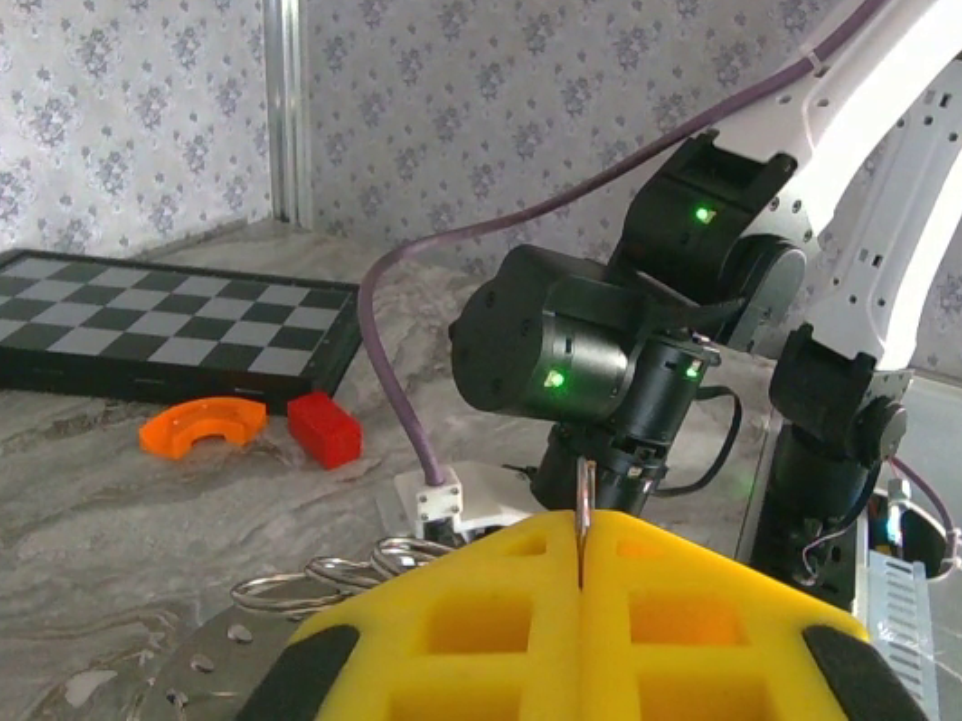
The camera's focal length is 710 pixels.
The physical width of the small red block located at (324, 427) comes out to 4.0 cm.
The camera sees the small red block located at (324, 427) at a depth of 53.1 cm.
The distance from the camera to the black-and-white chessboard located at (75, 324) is 59.2 cm.
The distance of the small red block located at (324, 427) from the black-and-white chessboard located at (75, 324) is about 25.2 cm.
